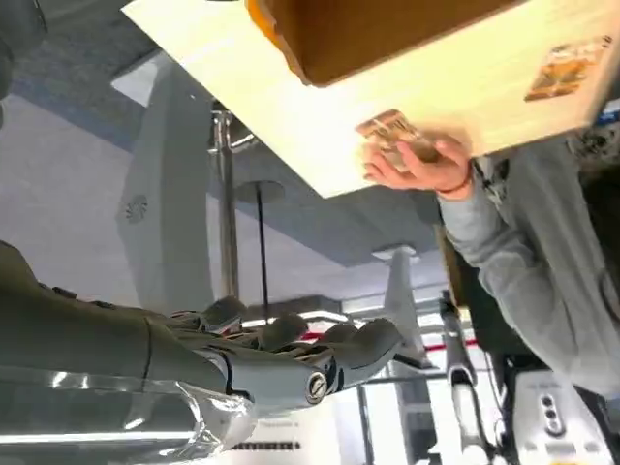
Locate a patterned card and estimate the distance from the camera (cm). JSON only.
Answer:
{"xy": [386, 129], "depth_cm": 50.9}

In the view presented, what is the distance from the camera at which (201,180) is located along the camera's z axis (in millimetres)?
1321

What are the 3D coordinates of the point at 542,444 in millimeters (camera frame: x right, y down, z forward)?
(833, 765, 1570)

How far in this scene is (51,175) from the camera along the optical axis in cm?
187.7

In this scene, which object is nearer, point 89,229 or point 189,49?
point 189,49

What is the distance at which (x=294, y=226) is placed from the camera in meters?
2.945

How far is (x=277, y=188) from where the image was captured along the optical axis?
2.354 m

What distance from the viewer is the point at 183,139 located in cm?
127.9

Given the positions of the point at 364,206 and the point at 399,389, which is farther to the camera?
the point at 399,389

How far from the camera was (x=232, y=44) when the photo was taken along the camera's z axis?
0.351m

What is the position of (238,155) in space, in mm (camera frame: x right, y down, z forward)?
(-338, -363, 1956)

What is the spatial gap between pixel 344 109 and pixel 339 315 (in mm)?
5538

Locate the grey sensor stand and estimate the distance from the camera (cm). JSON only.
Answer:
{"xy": [162, 219], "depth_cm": 113.4}

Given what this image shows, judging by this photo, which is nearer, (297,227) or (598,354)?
(598,354)

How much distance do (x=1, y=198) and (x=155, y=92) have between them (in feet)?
4.327

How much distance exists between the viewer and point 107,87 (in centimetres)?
140.0

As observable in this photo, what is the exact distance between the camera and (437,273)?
5.007 m

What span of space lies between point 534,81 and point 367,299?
5608 millimetres

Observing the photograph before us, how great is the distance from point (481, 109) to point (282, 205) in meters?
2.128
